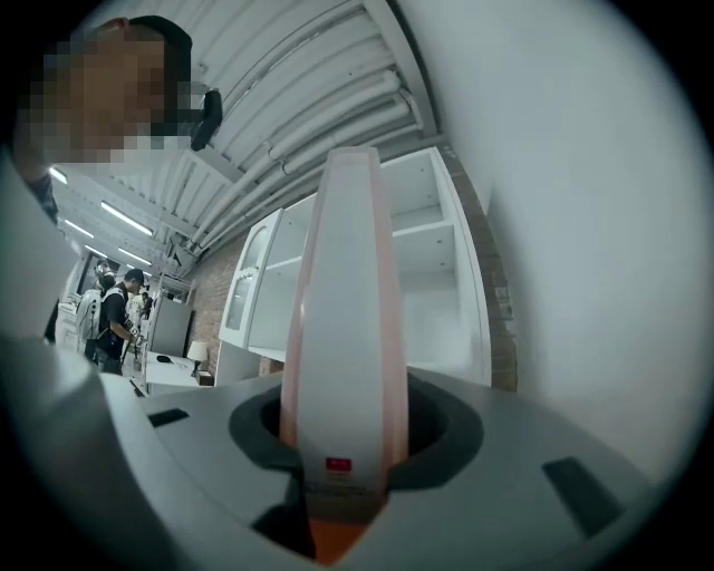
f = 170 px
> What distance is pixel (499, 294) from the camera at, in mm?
489 millimetres.
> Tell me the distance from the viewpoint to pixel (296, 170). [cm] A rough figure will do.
The camera is 111 centimetres from pixel (296, 170).
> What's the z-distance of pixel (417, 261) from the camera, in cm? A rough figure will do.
Roughly 49 centimetres from the viewpoint.
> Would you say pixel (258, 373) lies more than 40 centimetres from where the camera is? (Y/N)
Y
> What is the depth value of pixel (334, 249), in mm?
I'd say 83 millimetres.
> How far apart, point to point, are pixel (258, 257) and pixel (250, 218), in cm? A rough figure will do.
144 centimetres or so.
